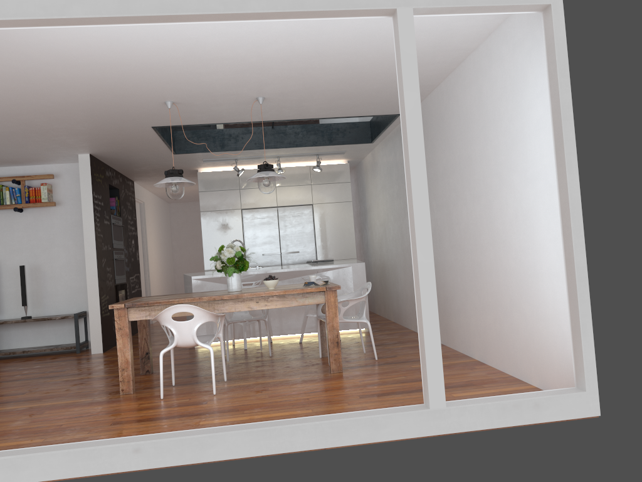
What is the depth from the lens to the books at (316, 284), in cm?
507.8
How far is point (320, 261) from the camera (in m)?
7.547
